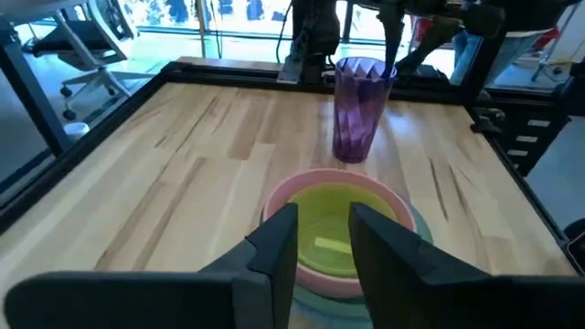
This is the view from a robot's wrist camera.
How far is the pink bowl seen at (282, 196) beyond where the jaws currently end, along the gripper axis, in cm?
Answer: The pink bowl seen at (282, 196): 20.0 centimetres.
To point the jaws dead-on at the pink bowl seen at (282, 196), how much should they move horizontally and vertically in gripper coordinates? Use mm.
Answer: Move 24 millimetres left and 85 millimetres down.
